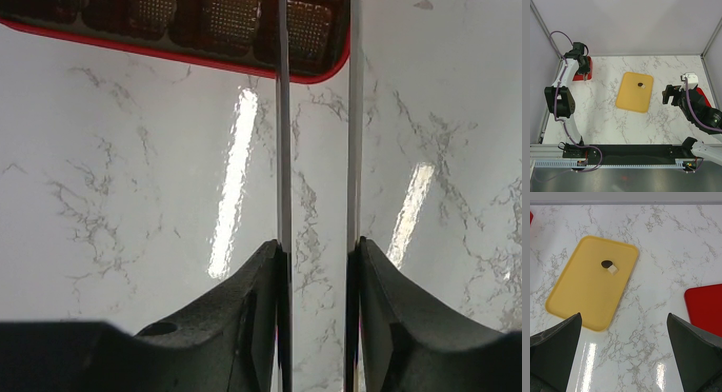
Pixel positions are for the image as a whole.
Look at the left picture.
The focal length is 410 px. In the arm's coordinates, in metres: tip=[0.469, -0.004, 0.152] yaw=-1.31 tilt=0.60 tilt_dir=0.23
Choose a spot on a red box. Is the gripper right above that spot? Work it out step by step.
Red box: pixel (138, 40)
Going straight down, the gripper lands at: (317, 169)
Gap right in the image: about -0.089 m
Gap up in the image: about 0.079 m
Image right, in the arm's axes = (cos(yaw), sin(yaw)) = (cos(-1.31), sin(-1.31)) = (0.258, -0.966)
Image up, in the arm's axes = (-sin(yaw), cos(yaw)) = (0.966, 0.258)
Move = gap right * image right + gap up * image up = -0.089 * (0.258, -0.966) + 0.079 * (0.966, 0.258) = (0.053, 0.106) m
Target = tip + move = (0.469, -0.004) + (0.053, 0.106) = (0.522, 0.102) m
Distance to move = sqrt(0.053^2 + 0.106^2) = 0.119 m
Lined up (within 0.02 m)? 0.119 >= 0.02, so no
